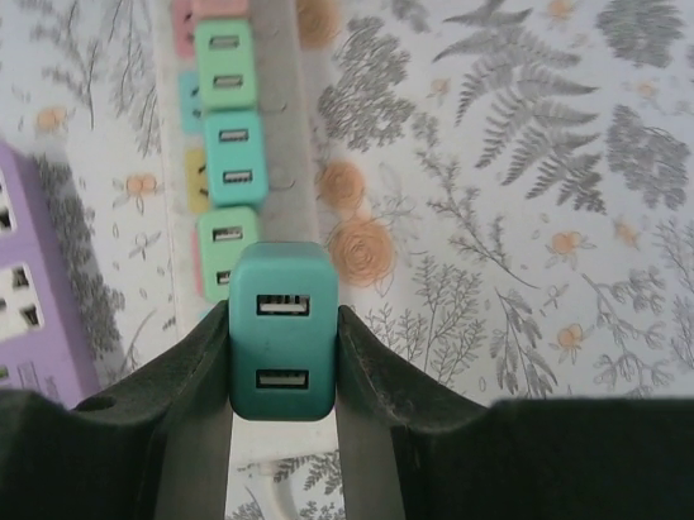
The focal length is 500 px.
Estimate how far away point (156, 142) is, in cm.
28.5
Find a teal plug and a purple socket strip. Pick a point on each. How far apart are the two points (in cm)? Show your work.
Teal plug: pixel (284, 284), depth ≈ 11.7 cm
Purple socket strip: pixel (5, 287), depth ≈ 24.0 cm
Gap across the image ≈ 13.7 cm
Depth gap = 24.0 - 11.7 = 12.3 cm
Straight-line distance = sqrt(gap across the image^2 + depth gap^2) = sqrt(13.7^2 + 12.3^2) = 18.4 cm
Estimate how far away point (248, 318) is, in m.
0.12
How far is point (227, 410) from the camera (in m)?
0.10
